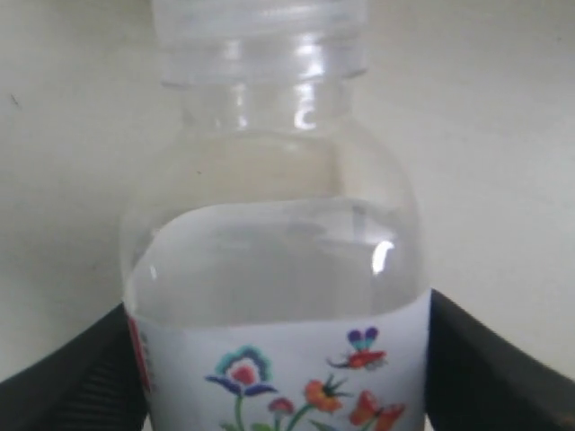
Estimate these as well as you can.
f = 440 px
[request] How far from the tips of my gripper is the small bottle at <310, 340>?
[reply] The gap is 1.7 inches.
